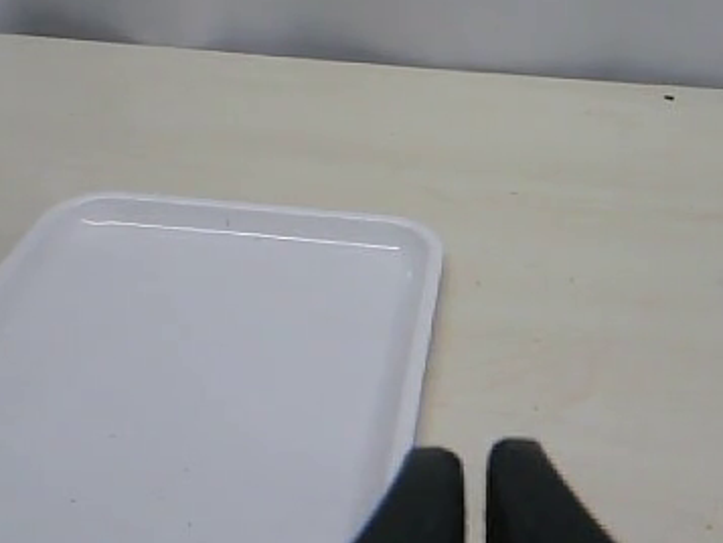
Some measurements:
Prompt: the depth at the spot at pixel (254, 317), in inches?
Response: approximately 18.6 in

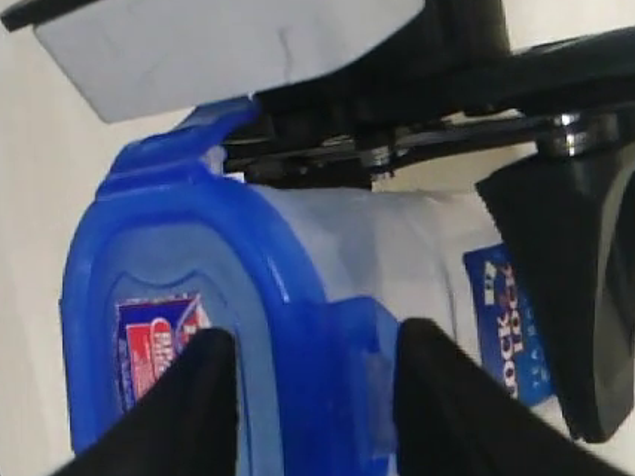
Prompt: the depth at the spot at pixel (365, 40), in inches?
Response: approximately 4.0 in

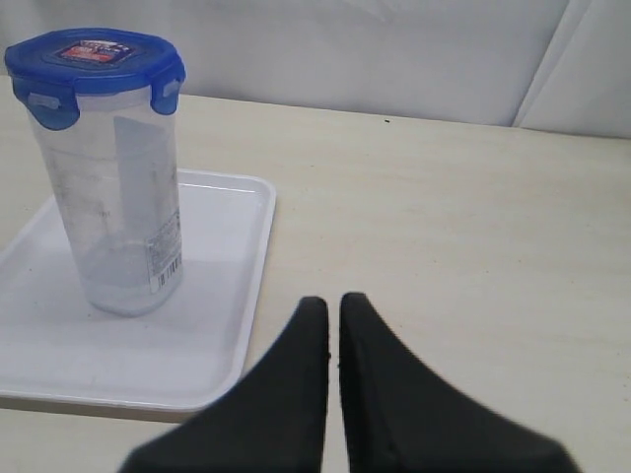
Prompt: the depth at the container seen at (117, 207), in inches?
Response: approximately 11.2 in

